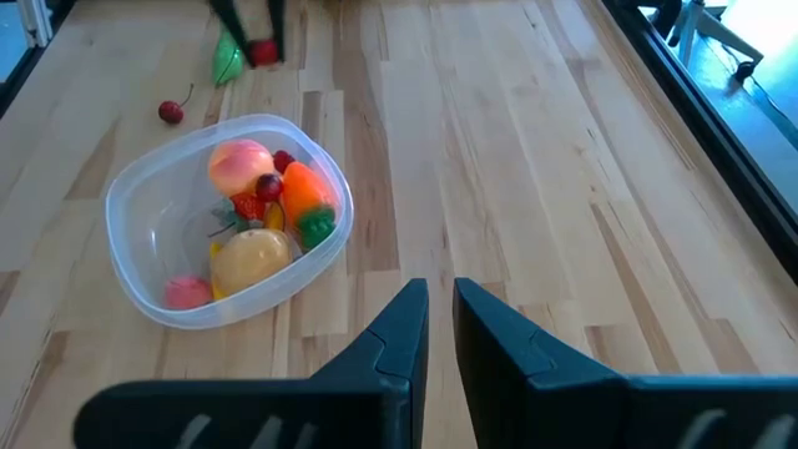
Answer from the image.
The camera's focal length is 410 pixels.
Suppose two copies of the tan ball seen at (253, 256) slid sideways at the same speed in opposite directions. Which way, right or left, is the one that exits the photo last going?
right

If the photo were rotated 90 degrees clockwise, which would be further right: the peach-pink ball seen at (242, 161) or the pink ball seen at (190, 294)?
the peach-pink ball

